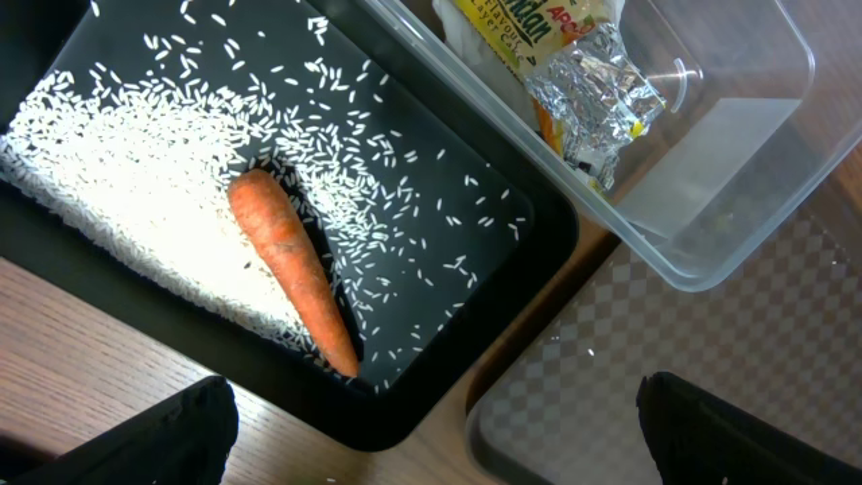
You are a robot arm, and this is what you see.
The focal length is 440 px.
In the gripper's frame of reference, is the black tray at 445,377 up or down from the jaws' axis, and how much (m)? down: 0.123
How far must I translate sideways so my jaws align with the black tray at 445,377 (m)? right: 0.007
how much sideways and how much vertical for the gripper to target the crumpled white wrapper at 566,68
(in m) right: 0.066, up: 0.055
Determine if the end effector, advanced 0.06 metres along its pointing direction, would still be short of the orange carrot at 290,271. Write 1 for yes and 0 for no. 1
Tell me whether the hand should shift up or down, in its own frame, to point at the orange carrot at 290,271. down
